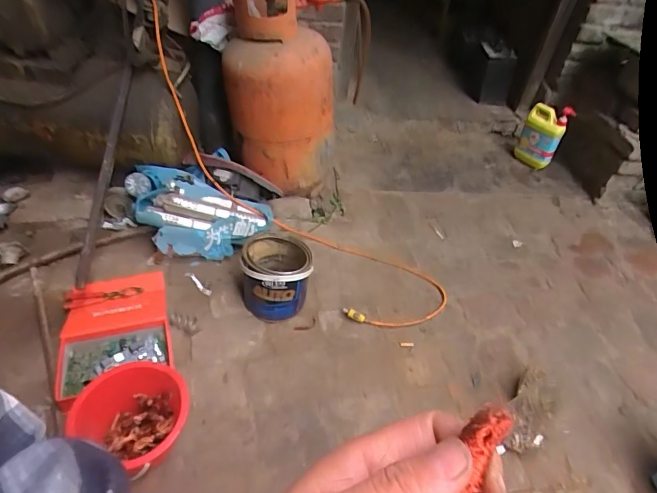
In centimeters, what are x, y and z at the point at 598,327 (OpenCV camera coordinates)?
(67.1, 20.2, 104.5)

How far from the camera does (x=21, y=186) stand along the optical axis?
1.31 metres

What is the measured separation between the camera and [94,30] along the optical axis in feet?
3.69

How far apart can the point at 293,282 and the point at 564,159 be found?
114.2 cm

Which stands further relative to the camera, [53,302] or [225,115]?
[225,115]

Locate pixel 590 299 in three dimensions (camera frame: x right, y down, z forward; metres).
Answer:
(0.690, 0.139, 1.110)

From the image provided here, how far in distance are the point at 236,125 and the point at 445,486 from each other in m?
1.16

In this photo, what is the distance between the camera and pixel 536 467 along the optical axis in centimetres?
77.7

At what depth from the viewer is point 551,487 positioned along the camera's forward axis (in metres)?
0.76

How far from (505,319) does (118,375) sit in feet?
2.83

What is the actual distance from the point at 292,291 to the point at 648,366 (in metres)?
0.84

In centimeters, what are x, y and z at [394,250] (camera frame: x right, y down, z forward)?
(18.7, 1.2, 119.2)

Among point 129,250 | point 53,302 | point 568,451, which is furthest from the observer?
point 129,250

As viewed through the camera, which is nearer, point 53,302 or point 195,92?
point 53,302

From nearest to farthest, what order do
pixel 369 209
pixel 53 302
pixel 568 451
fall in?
1. pixel 568 451
2. pixel 53 302
3. pixel 369 209

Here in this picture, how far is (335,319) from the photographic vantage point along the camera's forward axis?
102.3 cm

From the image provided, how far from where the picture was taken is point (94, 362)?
873 mm

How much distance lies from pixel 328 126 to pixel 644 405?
3.298ft

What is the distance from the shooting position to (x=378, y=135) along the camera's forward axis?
1.62 metres

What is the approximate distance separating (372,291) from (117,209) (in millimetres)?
802

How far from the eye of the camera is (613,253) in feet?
4.11

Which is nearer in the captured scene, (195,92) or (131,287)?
(131,287)

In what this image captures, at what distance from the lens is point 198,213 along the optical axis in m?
1.11
